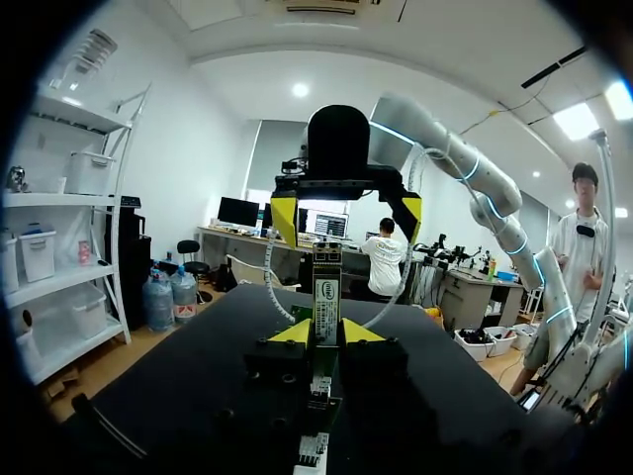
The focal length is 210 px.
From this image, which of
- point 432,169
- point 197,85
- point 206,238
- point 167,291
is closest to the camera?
point 167,291

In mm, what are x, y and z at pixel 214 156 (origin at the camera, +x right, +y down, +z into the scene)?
(-1555, -1184, 2418)

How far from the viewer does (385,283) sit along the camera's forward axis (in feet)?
6.66

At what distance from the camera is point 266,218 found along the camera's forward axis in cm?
274.3

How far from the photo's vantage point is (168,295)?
120.5cm

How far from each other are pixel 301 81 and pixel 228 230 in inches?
81.53

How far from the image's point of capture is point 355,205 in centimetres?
301.9

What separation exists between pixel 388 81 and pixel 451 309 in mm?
2385

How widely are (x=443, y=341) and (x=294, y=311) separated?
18.19 inches

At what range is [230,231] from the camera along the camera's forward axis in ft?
8.39

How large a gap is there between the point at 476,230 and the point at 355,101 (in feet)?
8.99

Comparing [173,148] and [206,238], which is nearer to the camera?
[173,148]

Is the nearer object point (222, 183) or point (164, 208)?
point (164, 208)

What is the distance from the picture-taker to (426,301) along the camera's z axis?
2.24 metres

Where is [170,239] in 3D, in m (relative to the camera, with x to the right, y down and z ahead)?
(-1.752, -0.024, 1.871)

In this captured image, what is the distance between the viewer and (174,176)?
175.7 cm

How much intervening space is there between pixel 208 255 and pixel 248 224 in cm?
79.5

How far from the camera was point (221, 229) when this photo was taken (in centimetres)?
256.2

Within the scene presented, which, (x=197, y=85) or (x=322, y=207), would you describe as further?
(x=322, y=207)

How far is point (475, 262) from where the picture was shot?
2561mm

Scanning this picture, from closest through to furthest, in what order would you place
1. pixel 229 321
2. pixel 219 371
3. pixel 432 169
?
1. pixel 219 371
2. pixel 229 321
3. pixel 432 169

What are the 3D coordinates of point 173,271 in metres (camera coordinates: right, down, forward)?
(-1.366, 0.264, 1.488)

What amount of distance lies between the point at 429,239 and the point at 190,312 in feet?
10.49
